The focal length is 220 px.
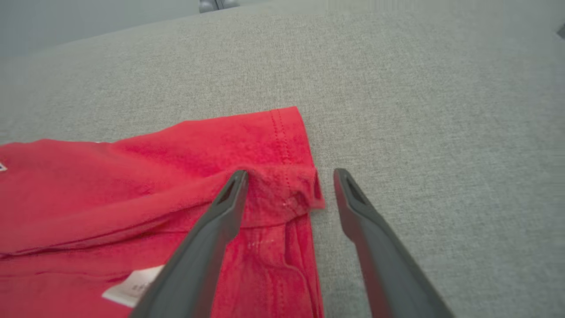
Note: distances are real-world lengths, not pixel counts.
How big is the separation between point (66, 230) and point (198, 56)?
0.170m

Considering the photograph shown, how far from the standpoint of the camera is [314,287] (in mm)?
105

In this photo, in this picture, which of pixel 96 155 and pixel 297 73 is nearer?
pixel 96 155

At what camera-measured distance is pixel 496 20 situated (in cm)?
20.4

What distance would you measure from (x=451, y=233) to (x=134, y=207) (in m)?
0.174

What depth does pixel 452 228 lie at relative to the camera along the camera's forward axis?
0.116 meters

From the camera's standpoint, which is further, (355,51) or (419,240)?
(355,51)

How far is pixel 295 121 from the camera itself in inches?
5.59

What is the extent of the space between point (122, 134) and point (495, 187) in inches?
10.00

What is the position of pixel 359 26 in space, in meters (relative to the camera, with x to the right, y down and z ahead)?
(0.075, -0.128, 0.209)

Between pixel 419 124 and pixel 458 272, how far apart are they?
0.091 meters

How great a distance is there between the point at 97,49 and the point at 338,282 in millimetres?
336

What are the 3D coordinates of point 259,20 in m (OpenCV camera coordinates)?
(-0.025, -0.149, 0.234)

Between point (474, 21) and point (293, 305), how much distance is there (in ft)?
0.963

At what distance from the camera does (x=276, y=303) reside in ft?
0.330

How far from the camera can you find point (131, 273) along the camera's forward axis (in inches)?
4.51

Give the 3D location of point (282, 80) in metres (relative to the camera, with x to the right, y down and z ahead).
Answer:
(0.000, -0.064, 0.179)

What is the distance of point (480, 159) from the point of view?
13.2 cm

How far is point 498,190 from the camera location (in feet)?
0.403

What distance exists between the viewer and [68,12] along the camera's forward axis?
540mm

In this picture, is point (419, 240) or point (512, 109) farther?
point (512, 109)

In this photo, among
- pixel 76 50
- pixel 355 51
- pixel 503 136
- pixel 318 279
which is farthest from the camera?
pixel 76 50

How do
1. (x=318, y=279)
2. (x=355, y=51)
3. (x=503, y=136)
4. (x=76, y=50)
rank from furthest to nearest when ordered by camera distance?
(x=76, y=50) > (x=355, y=51) > (x=503, y=136) > (x=318, y=279)
